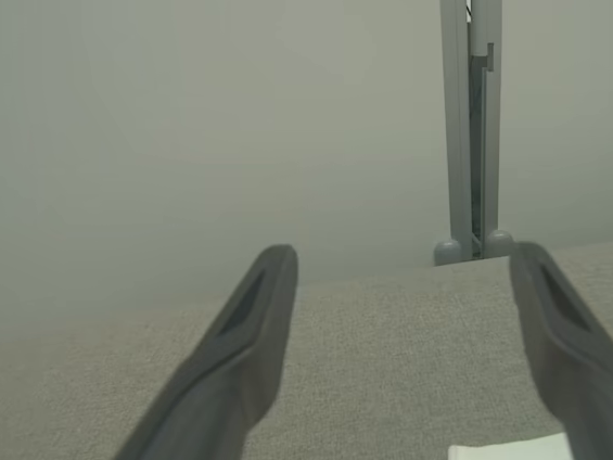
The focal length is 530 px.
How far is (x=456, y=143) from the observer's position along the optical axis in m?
0.69

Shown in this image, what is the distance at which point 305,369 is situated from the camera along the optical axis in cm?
36.2

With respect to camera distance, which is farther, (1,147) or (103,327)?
(1,147)

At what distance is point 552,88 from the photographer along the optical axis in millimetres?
646

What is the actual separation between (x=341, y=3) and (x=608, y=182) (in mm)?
442

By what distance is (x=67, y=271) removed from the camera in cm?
80.4

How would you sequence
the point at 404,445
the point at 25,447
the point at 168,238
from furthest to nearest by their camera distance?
the point at 168,238 > the point at 25,447 > the point at 404,445

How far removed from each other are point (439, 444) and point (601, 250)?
0.874 ft

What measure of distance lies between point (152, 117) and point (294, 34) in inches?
7.99

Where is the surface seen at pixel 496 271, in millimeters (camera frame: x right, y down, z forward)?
(162, 36, 436)

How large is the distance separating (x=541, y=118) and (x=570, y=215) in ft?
0.52

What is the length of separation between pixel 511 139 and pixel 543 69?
9.9 centimetres

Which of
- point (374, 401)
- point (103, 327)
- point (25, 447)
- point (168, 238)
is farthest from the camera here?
point (168, 238)

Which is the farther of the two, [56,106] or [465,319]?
[56,106]

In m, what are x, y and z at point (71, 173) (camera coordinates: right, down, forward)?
(-0.290, -0.072, 0.733)

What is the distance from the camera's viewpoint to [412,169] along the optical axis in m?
0.70

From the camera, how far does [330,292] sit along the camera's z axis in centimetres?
46.5

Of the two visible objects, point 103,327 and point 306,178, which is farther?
point 306,178

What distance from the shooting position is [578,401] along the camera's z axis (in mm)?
70

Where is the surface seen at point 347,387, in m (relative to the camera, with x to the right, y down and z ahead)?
(0.026, 0.098, 0.332)

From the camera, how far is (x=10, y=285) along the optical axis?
0.82 metres

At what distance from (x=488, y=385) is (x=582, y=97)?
503 millimetres

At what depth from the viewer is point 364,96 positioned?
66.3cm
